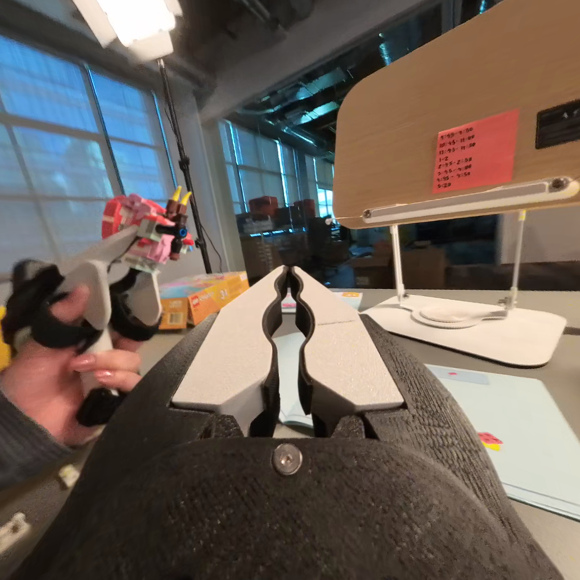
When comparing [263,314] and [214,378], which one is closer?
[214,378]

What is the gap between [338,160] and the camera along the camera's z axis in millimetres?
412

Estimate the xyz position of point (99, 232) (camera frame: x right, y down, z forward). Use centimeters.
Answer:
(-208.6, -62.6, 266.1)

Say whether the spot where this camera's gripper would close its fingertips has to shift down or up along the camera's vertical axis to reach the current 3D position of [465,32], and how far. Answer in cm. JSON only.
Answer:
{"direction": "up", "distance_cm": 30.1}

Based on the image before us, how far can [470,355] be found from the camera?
266 mm

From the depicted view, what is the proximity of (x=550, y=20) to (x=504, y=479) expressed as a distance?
0.425 meters

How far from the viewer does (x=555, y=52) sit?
246 mm

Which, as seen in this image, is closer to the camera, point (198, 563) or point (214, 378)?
point (198, 563)

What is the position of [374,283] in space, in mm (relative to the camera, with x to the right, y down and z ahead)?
(1055, -77, 3042)

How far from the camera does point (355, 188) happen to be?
0.391 m

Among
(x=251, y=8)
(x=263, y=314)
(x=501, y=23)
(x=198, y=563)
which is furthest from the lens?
(x=251, y=8)

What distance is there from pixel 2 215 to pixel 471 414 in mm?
3278

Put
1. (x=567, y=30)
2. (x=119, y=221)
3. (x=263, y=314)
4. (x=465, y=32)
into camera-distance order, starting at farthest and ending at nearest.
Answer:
(x=465, y=32) → (x=567, y=30) → (x=119, y=221) → (x=263, y=314)

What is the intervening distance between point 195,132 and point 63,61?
1.291 metres

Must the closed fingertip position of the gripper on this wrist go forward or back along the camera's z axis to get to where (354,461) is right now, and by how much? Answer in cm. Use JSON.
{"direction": "back", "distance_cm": 10.4}

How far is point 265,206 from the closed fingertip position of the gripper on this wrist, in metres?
4.255

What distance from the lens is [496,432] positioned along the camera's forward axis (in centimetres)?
17.4

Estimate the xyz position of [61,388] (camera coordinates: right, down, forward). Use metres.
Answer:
(-0.173, 0.075, 0.184)

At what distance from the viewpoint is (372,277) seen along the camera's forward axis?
9.934 feet

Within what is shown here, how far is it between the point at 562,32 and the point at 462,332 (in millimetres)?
323

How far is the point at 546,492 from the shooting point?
135 mm

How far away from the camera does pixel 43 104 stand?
2.291 meters

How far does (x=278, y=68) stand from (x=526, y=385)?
11.327 ft

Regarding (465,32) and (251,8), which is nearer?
(465,32)

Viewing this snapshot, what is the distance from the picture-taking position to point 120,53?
2.528 meters

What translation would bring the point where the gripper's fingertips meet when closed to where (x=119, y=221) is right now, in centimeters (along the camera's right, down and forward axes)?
(-13.3, -4.0, 3.8)

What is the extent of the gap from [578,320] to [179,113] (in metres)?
4.205
